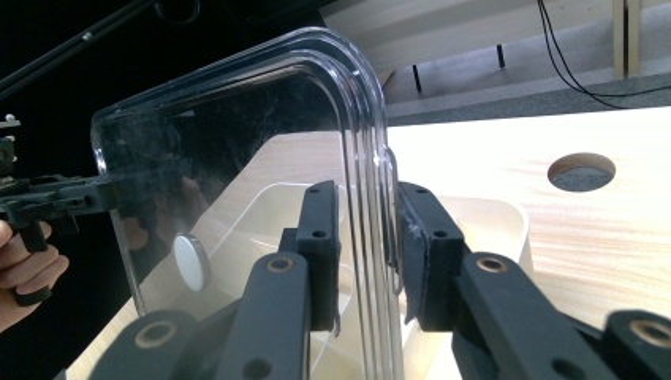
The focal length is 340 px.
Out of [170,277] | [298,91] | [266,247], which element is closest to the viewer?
[298,91]

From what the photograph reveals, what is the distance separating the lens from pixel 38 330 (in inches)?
40.59

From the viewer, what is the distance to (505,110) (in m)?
1.422

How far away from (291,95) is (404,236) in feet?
0.278

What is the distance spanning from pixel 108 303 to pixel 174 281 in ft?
3.732

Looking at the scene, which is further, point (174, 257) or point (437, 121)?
point (437, 121)

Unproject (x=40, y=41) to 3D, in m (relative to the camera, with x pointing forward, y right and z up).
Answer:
(1.059, -0.912, 0.462)

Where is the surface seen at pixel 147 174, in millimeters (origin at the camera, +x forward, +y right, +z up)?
(259, -141, 12)

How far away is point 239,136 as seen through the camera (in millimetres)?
187

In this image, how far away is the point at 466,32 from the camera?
1374mm

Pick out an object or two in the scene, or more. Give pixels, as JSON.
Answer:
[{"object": "knob", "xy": [190, 263]}]

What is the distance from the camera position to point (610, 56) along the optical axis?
1310 millimetres

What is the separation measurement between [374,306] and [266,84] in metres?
0.108

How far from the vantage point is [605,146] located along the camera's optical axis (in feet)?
1.009

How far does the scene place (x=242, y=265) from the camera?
0.702 feet

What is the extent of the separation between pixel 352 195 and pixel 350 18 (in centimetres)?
161.0

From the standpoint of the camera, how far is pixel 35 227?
268 mm

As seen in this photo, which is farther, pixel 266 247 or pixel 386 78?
pixel 386 78
